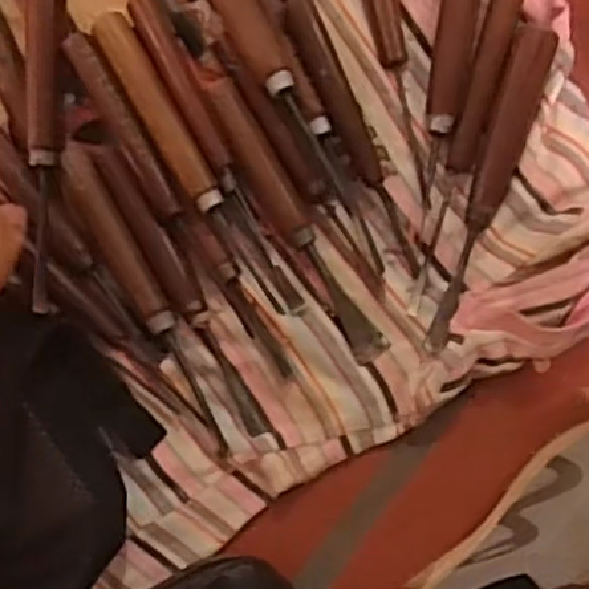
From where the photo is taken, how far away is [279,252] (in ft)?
1.80

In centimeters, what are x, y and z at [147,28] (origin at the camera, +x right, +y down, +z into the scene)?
(-8.1, -14.6, 54.6)

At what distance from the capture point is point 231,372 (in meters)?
0.54

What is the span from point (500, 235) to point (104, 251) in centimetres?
23.1

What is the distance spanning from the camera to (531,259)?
1.745 feet

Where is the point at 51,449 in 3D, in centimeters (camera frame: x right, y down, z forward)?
(-13.2, 8.5, 49.8)

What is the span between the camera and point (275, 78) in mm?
536

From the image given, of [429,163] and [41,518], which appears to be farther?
[429,163]

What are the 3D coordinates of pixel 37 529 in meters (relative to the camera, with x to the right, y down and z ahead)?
(-0.136, 0.125, 0.480)

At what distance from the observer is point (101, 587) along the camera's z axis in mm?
522

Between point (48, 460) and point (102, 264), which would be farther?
point (102, 264)

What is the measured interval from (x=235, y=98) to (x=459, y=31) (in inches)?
5.36

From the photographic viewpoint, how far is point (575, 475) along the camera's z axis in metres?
0.49

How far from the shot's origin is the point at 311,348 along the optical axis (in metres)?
0.54

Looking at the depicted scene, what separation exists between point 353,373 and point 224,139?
151 mm

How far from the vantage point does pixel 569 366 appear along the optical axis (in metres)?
0.54

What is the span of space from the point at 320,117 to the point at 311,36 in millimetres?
46

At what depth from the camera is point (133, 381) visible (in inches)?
21.40

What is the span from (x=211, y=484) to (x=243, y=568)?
0.09 metres

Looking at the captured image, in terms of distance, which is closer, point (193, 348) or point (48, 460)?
point (48, 460)

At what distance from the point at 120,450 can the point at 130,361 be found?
0.05 meters
